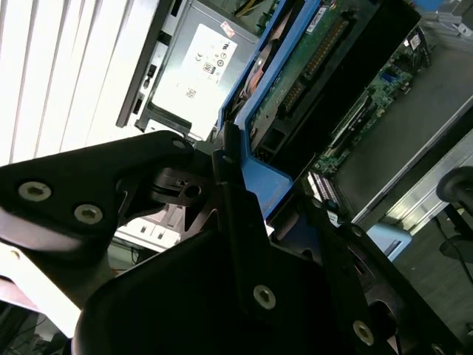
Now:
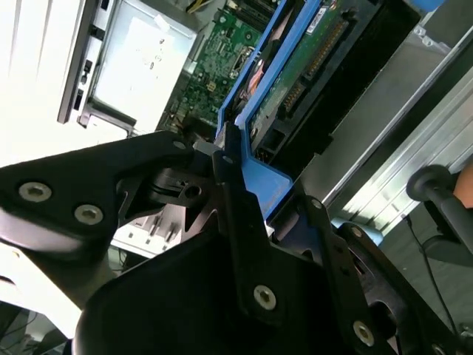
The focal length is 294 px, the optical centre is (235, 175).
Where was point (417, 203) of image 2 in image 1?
[447, 203]
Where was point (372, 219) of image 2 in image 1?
[401, 220]
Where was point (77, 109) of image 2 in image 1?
[136, 112]
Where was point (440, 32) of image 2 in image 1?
out of view
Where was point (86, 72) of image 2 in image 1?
[149, 77]
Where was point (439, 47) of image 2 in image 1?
out of view
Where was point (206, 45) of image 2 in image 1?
hidden
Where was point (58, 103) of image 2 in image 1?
[119, 107]
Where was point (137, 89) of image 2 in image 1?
[195, 94]
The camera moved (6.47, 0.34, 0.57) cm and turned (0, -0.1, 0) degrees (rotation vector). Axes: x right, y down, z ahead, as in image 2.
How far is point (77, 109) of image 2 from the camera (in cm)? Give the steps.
Same point in image 1: (136, 112)
Lens distortion: small
Corrected for the turn = (136, 112) rotated by (0, 0.1, 0) degrees = (137, 112)
Parallax in x = 137 - 77 = 60 px
Pixels from centre = 137 - 235 = -98 px
Depth = (focal length × move right - pixels from centre × move ahead) / parallax = (294 × 6.47 - (-98) × 0.57) / 60 = (1902.18 - (-55.86)) / 60 = 1958.04 / 60 = 32.6 cm
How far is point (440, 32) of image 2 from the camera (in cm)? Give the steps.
Same point in image 1: out of view, so can't triangulate
Depth ≈ 35.4 cm
